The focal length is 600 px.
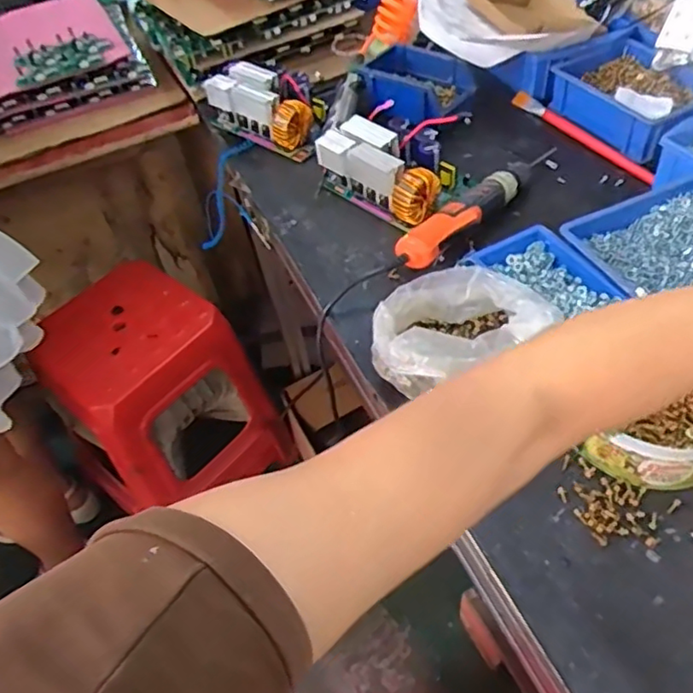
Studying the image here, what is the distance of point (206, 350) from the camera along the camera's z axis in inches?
41.75

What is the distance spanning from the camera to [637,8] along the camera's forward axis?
859 mm

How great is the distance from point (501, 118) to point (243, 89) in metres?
0.389

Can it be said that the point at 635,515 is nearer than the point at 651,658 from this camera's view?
No

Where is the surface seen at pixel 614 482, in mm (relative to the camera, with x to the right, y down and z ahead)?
(227, 116, 508)

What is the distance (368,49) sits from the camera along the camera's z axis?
1.026 metres

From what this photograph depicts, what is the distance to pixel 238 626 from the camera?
209 millimetres

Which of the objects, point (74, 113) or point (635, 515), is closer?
point (635, 515)

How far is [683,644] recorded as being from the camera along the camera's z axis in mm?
432

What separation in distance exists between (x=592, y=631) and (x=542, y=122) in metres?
0.717

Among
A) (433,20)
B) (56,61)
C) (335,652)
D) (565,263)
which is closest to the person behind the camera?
(565,263)

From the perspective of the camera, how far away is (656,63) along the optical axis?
840 millimetres

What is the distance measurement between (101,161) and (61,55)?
0.610 ft

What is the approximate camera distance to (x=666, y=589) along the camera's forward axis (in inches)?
18.03

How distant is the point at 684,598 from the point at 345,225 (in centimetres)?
55.5

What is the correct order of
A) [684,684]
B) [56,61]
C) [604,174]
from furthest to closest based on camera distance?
[56,61]
[604,174]
[684,684]

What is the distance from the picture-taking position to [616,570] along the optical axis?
46.7 cm

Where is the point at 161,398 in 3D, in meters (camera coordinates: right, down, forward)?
(-0.323, 0.092, 1.047)

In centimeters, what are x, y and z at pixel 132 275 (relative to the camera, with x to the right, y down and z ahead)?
(-41.2, -13.7, 115.4)

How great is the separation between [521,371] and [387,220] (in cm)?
49.5

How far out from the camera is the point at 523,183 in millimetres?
762

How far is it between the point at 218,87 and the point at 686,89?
2.233 ft
